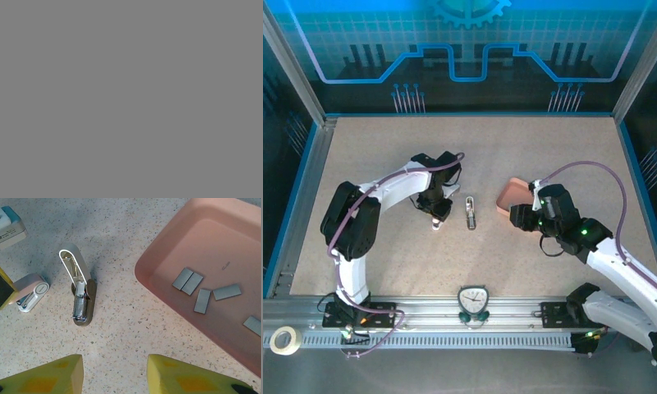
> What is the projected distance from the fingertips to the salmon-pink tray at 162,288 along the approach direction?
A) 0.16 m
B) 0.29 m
A
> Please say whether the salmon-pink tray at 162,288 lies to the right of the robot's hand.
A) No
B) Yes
B
